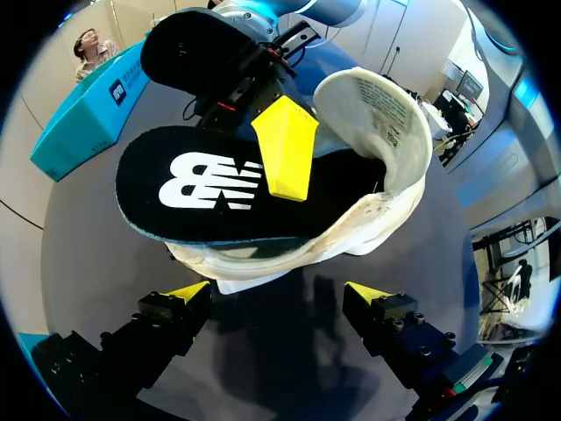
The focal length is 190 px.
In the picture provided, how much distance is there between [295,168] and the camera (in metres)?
0.080

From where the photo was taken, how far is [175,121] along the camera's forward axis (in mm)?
259

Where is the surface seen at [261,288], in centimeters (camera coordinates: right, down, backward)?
(-1.7, 7.5, -17.7)

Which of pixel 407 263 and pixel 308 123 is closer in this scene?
pixel 308 123

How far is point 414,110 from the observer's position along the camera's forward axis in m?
0.050

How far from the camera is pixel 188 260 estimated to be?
90 mm

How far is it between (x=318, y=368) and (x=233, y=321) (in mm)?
107

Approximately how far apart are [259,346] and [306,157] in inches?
7.06

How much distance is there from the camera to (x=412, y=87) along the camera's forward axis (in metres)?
1.526

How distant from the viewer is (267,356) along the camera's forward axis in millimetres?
150

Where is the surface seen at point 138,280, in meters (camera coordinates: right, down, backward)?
(-0.171, 0.080, -0.167)

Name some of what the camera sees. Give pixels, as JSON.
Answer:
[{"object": "shoe", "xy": [386, 132]}, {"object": "insole", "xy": [202, 189]}]

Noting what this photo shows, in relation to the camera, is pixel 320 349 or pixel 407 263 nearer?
pixel 320 349

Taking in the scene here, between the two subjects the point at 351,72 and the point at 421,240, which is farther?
the point at 421,240

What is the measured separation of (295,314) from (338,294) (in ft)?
0.164

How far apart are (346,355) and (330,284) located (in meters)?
0.089

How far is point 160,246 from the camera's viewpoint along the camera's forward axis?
0.606 feet

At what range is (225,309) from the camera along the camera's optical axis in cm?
16.7
